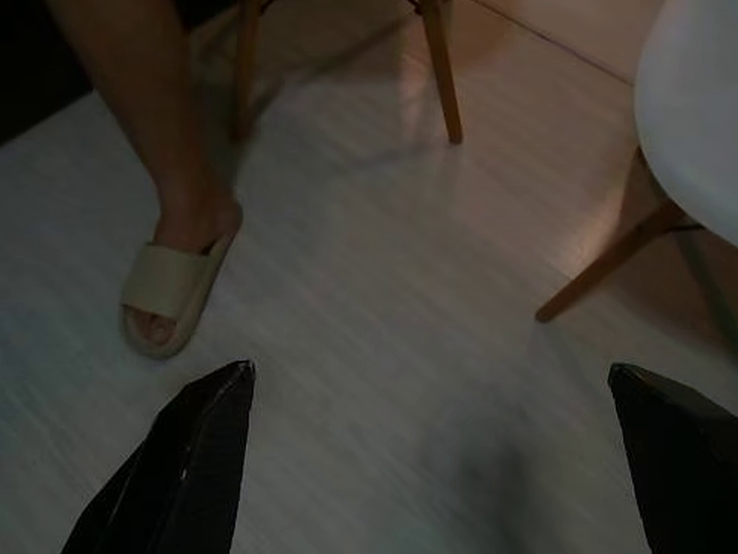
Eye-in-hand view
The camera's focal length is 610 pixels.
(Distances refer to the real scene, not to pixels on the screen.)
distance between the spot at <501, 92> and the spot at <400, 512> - 70.8 cm
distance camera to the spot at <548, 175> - 97.7 cm
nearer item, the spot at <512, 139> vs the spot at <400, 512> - The spot at <400, 512>
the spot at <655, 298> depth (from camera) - 87.3 cm
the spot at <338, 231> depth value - 94.4 cm
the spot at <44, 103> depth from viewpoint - 104.4 cm
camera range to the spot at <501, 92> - 106.5 cm
